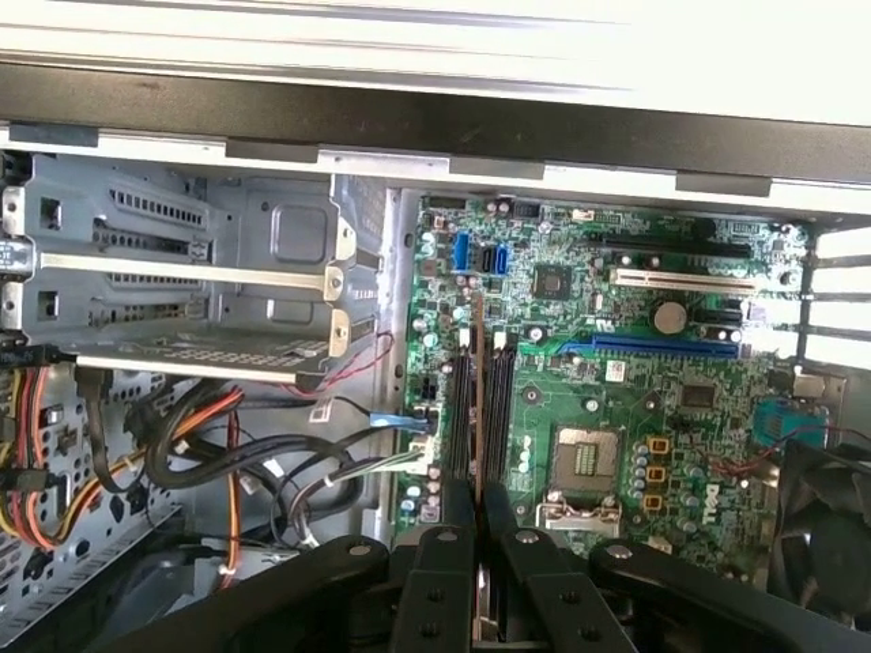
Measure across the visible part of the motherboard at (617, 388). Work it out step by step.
Real size ~ 23.7 cm
Endpoints: (406, 371), (796, 403)
Size in the image = sqrt((796 - 406)**2 + (403 - 371)**2) = 391 px
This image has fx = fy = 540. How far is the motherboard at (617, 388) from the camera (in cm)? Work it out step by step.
Distance from the camera = focal length * real size / size in the image = 540 * 23.7 / 391 = 32.7 cm
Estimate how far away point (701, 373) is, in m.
0.338
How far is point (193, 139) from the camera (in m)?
0.182
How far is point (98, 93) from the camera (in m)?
0.177
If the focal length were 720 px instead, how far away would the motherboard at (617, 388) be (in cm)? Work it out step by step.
Distance from the camera = focal length * real size / size in the image = 720 * 23.7 / 391 = 43.6 cm
